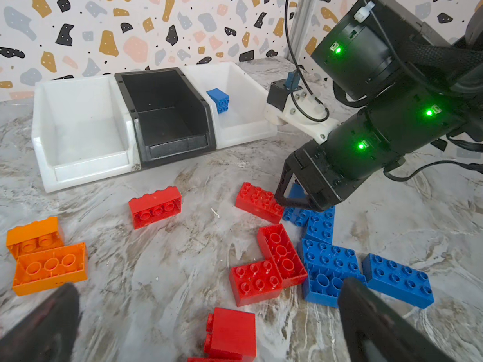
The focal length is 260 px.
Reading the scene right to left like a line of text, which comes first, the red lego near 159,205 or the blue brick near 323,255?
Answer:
the blue brick
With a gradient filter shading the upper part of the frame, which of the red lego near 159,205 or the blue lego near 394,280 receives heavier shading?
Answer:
the red lego
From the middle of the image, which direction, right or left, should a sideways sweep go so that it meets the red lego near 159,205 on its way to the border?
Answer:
left
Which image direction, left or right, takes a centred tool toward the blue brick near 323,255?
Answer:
right
